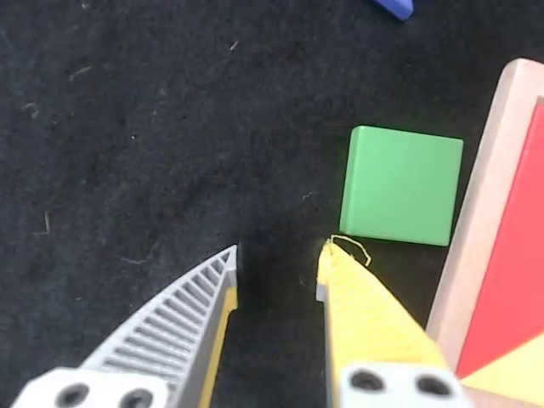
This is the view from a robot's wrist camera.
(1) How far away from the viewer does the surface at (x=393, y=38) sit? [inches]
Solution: 5.0 inches
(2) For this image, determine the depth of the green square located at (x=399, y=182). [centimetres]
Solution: 12.2 centimetres
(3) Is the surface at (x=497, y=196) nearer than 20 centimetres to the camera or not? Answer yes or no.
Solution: yes
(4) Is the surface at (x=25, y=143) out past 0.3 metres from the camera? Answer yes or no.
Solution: no
